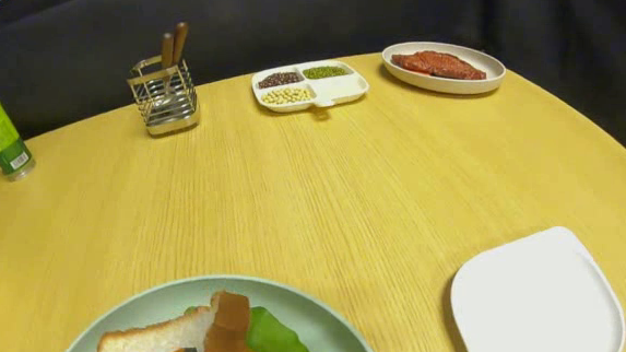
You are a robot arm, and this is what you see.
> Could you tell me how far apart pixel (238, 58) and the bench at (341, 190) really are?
44.1 cm
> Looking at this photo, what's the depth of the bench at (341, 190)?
33.1 cm
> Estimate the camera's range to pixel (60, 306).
22.8 cm
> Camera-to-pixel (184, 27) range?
35.7 cm
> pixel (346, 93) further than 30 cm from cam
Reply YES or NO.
YES
